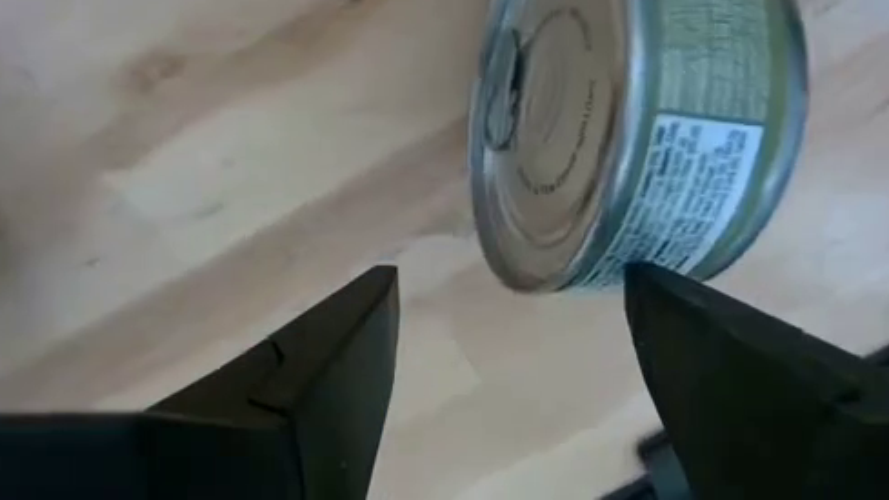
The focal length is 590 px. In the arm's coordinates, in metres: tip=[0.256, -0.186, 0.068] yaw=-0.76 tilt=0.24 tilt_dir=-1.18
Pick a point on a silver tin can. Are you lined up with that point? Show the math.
Silver tin can: at (635, 119)
Going straight down, the gripper lands at: (432, 129)
Offset right in the image ≈ 0.021 m
Offset up in the image ≈ 0.031 m
Image right, in the arm's axes = (cos(yaw), sin(yaw)) = (cos(-0.76), sin(-0.76)) = (0.725, -0.689)
Image up, in the arm's axes = (-sin(yaw), cos(yaw)) = (0.689, 0.725)
Move = offset right × image right + offset up × image up = 0.021 × (0.725, -0.689) + 0.031 × (0.689, 0.725) = (0.037, 0.008) m
Target = tip + move = (0.256, -0.186) + (0.037, 0.008) = (0.293, -0.178) m
Distance to move = √(0.037² + 0.008²) = 0.038 m
Lined up (within 0.02 m)? 0.038 ≥ 0.02, so no
